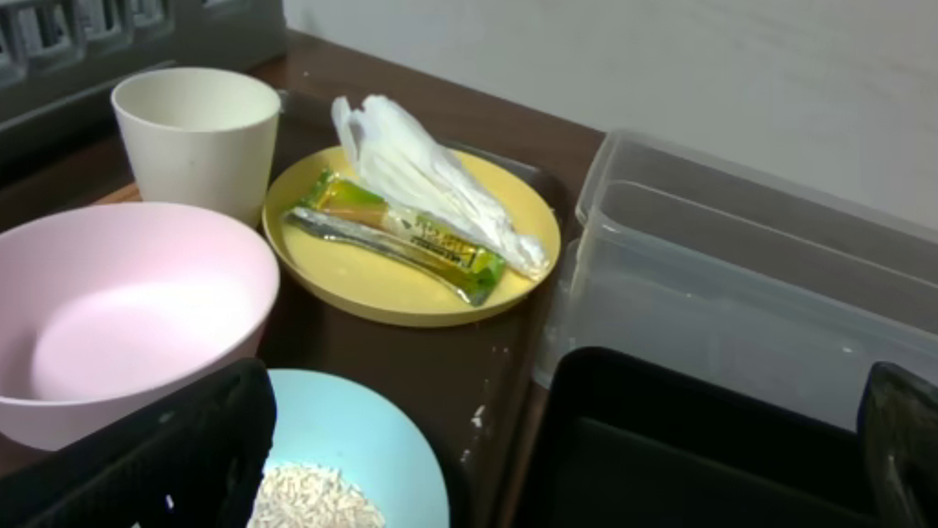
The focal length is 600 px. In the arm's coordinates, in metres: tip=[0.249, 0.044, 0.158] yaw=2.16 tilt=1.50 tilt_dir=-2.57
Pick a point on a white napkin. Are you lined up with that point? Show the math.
White napkin: at (411, 171)
Where the gripper would land if it went straight down: below the image
Gap right in the image ≈ -0.081 m
Gap up in the image ≈ 0.305 m
Image right, in the arm's axes = (cos(yaw), sin(yaw)) = (cos(2.16), sin(2.16)) = (-0.556, 0.831)
Image up, in the arm's axes = (-sin(yaw), cos(yaw)) = (-0.831, -0.556)
Move = gap right × image right + gap up × image up = -0.081 × (-0.556, 0.831) + 0.305 × (-0.831, -0.556) = (-0.208, -0.237) m
Target = tip + move = (0.249, 0.044) + (-0.208, -0.237) = (0.041, -0.193) m
Length of the move = √((-0.208)² + (-0.237)²) = 0.315 m
Lined up (within 0.02 m)? 0.315 ≥ 0.02, so no
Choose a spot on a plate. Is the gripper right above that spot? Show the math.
Plate: at (358, 281)
Where the gripper would land if it went straight down: below the image
Gap right in the image ≈ -0.088 m
Gap up in the image ≈ 0.212 m
Image right, in the arm's axes = (cos(yaw), sin(yaw)) = (cos(2.16), sin(2.16)) = (-0.556, 0.831)
Image up, in the arm's axes = (-sin(yaw), cos(yaw)) = (-0.831, -0.556)
Move = gap right × image right + gap up × image up = -0.088 × (-0.556, 0.831) + 0.212 × (-0.831, -0.556) = (-0.127, -0.191) m
Target = tip + move = (0.249, 0.044) + (-0.127, -0.191) = (0.122, -0.147) m
Length of the move = √((-0.127)² + (-0.191)²) = 0.229 m
Lined up (within 0.02 m)? 0.229 ≥ 0.02, so no
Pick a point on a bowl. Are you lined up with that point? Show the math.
Bowl: at (130, 286)
Where the gripper would land if it went straight down: below the image
Gap right in the image ≈ -0.186 m
Gap up in the image ≈ 0.165 m
Image right, in the arm's axes = (cos(yaw), sin(yaw)) = (cos(2.16), sin(2.16)) = (-0.556, 0.831)
Image up, in the arm's axes = (-sin(yaw), cos(yaw)) = (-0.831, -0.556)
Move = gap right × image right + gap up × image up = -0.186 × (-0.556, 0.831) + 0.165 × (-0.831, -0.556) = (-0.034, -0.246) m
Target = tip + move = (0.249, 0.044) + (-0.034, -0.246) = (0.215, -0.202) m
Length of the move = √((-0.034)² + (-0.246)²) = 0.248 m
Lined up (within 0.02 m)? 0.248 ≥ 0.02, so no
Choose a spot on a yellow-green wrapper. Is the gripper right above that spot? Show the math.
Yellow-green wrapper: at (341, 213)
Where the gripper would land if it went straight down: below the image
Gap right in the image ≈ -0.110 m
Gap up in the image ≈ 0.251 m
Image right, in the arm's axes = (cos(yaw), sin(yaw)) = (cos(2.16), sin(2.16)) = (-0.556, 0.831)
Image up, in the arm's axes = (-sin(yaw), cos(yaw)) = (-0.831, -0.556)
Move = gap right × image right + gap up × image up = -0.110 × (-0.556, 0.831) + 0.251 × (-0.831, -0.556) = (-0.147, -0.231) m
Target = tip + move = (0.249, 0.044) + (-0.147, -0.231) = (0.102, -0.187) m
Length of the move = √((-0.147)² + (-0.231)²) = 0.274 m
Lined up (within 0.02 m)? 0.274 ≥ 0.02, so no
